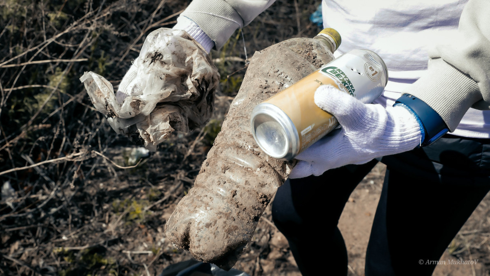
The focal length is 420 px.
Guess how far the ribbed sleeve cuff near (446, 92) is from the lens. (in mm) Somewhere near 480 mm.
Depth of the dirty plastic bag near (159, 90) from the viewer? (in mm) About 579 mm from the camera.
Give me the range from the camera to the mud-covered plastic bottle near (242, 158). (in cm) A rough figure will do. It's about 50 cm away.
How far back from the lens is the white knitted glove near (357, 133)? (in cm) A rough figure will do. Depth: 49 cm.
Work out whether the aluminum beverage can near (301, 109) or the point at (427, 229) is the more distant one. The point at (427, 229) is further away.
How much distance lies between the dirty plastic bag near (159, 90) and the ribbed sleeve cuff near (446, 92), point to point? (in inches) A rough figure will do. Around 14 in.
